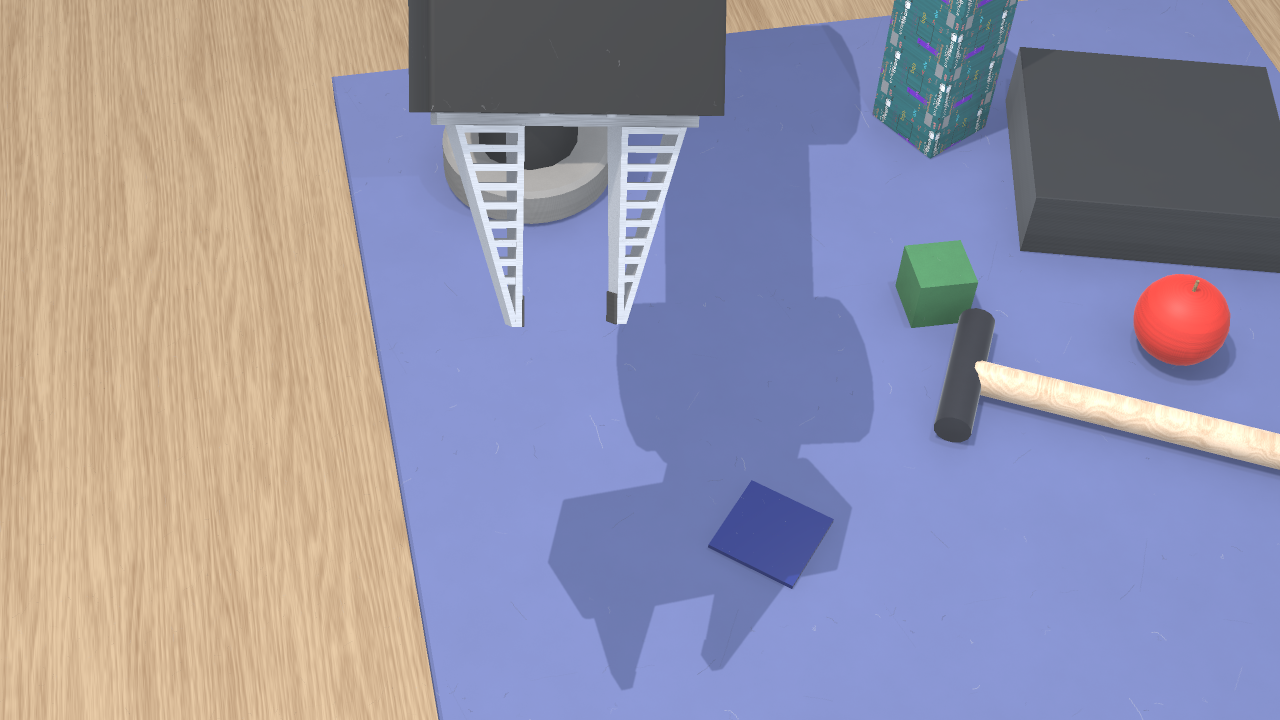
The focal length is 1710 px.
Q1. What's the distance from my viewpoint to the block at pixel [935, 283]? Use metres. Number only.
A1. 1.26

Q2. Estimate how far from the lens the box at pixel [1145, 159] is. Use metres. Number only.
A2. 1.34

Q3. Could you check which is nearer to the camera, the tile at pixel [771, 534] or pixel [234, 574]?
A3. tile at pixel [771, 534]

Q4. What's the camera's distance to the hammer at pixel [1079, 402]? Use metres. Number only.
A4. 1.22

Q5. distance camera pixel [211, 600]
Use metres. Number only.
A5. 1.93

Q6. Say how much deeper pixel [404, 42] sits than pixel [414, 62]. Use metres. Number only.
A6. 1.77

Q7. Could you check which is nearer to the camera, pixel [1122, 88] or pixel [163, 209]?
A7. pixel [1122, 88]

Q8. Taking 3 meters as the threshold, is pixel [1021, 155] beyond it from the camera? Return a boolean.
A8. False

